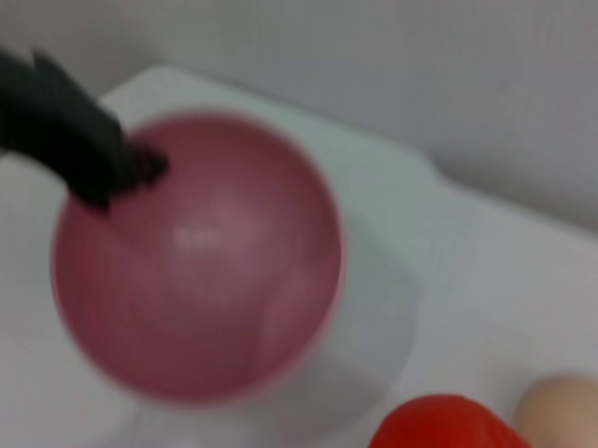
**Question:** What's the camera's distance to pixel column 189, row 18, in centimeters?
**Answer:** approximately 58.8 cm

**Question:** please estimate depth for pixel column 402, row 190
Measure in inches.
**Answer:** approximately 17.8 in

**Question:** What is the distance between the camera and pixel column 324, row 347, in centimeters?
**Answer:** approximately 36.0 cm

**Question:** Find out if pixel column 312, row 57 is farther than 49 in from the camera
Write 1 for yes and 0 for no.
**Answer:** 0

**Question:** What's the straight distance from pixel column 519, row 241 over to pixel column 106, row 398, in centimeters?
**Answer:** approximately 29.3 cm

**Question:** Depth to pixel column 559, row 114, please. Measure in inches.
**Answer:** approximately 15.1 in

